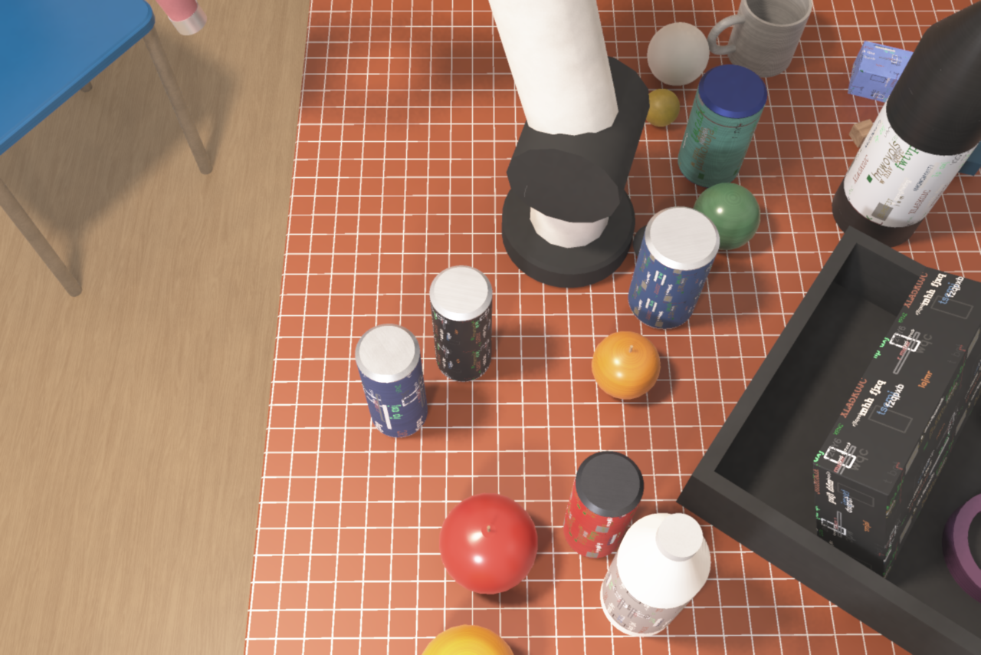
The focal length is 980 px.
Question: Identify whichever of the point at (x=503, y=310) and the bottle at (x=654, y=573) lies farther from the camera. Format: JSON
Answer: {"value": "point at (x=503, y=310)"}

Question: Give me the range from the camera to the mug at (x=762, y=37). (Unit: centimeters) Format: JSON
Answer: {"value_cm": 105.4}

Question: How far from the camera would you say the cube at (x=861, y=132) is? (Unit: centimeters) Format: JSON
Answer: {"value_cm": 104.7}

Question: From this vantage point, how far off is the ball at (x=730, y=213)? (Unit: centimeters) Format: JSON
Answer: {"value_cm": 94.7}

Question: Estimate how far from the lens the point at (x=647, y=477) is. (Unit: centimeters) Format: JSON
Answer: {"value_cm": 89.2}

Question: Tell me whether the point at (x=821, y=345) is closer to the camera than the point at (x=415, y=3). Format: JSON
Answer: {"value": true}

